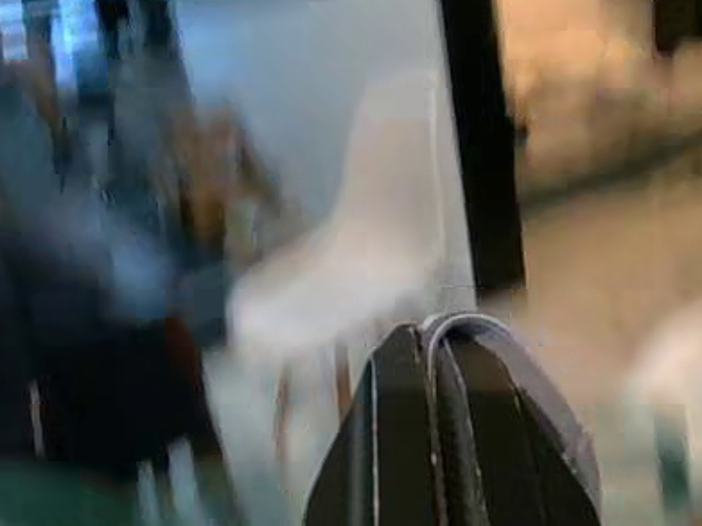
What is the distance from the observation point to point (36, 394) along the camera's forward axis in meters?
0.773

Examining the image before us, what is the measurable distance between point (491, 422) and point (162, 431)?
81.2cm

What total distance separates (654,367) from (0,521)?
778 mm

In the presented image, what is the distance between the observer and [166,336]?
0.839 m

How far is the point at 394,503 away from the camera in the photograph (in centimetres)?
7.4

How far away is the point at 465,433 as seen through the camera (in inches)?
3.19

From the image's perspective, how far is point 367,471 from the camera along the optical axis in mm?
79

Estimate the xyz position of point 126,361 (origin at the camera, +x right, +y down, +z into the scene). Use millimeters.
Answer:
(-247, 109, 809)

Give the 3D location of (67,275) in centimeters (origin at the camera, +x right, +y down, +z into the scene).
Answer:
(-32.4, 1.4, 83.7)

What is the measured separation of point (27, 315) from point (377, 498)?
78.9 centimetres

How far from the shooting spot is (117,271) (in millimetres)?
857

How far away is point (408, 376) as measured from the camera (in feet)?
0.298

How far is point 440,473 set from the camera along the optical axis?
0.077 meters

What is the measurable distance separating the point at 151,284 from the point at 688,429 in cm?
62.8

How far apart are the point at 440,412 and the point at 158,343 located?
0.782 meters

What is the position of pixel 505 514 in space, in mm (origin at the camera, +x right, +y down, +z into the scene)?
(15, 25, 71)

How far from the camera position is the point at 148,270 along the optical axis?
878 millimetres
